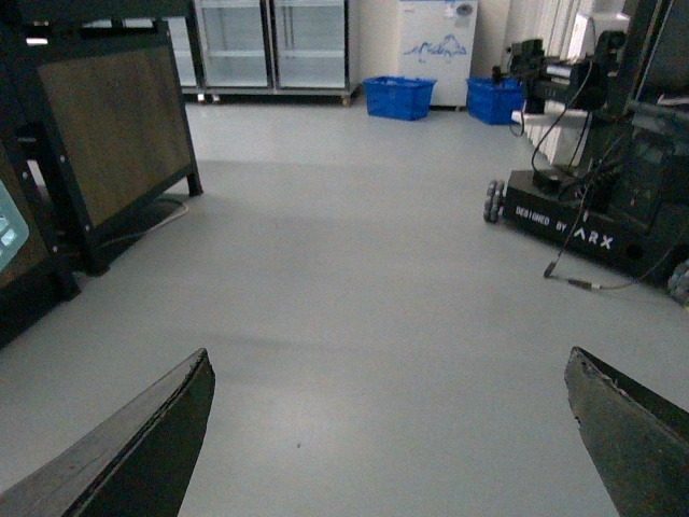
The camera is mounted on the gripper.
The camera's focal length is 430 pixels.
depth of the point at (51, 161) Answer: 112.1 centimeters
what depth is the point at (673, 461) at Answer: 6.9 centimeters
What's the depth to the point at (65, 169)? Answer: 114.8 centimeters
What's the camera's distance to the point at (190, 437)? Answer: 8.6 centimeters
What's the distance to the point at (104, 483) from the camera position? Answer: 6.2 centimeters
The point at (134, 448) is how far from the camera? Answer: 6.8 centimeters
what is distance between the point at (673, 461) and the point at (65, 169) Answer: 137.9 centimeters
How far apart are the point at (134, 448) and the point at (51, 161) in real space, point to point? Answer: 132.3 centimeters
